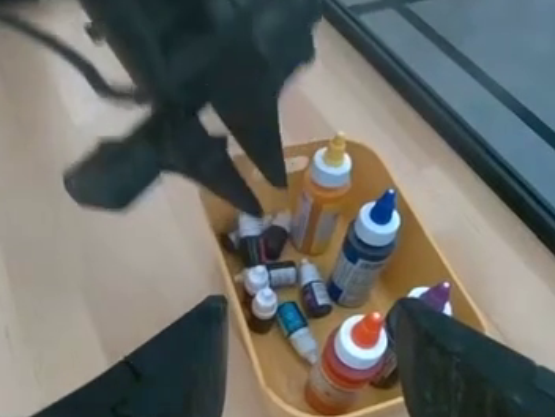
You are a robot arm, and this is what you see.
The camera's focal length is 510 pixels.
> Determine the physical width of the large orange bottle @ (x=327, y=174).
Roughly 1.2 inches
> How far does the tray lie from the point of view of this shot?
Roughly 14.4 inches
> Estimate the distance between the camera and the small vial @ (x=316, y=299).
Roughly 15.1 inches
